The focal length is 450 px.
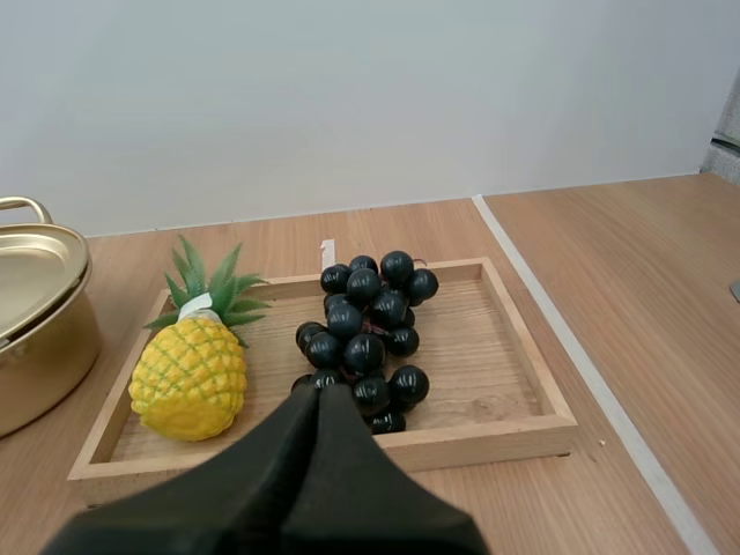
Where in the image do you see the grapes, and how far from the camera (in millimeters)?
(368, 335), 241 millimeters

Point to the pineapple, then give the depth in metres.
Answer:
(191, 372), 0.227 metres

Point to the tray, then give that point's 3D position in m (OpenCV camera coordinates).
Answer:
(520, 434), at (0.075, 0.078, 0.227)

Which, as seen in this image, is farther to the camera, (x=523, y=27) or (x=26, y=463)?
(x=523, y=27)

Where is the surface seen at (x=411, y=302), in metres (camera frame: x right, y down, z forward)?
(0.025, 0.014, 0.300)

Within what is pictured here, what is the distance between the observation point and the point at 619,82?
0.437 m

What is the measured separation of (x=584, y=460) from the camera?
237mm

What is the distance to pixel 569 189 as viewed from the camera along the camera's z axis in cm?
49.5

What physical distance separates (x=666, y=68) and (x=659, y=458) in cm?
38.7

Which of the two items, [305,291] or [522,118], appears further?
[522,118]

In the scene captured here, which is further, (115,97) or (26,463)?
(115,97)

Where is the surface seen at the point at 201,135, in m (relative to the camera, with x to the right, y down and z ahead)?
(-0.165, -0.141, 0.429)

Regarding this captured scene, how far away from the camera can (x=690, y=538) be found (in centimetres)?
20.3

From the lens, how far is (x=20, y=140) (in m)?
0.416

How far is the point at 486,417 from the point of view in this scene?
0.835 feet

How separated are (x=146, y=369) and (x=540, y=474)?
0.212 m

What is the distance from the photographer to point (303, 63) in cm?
39.9

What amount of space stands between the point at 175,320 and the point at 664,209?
1.505 feet

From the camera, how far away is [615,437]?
246 mm

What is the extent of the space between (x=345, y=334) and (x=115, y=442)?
0.481 feet
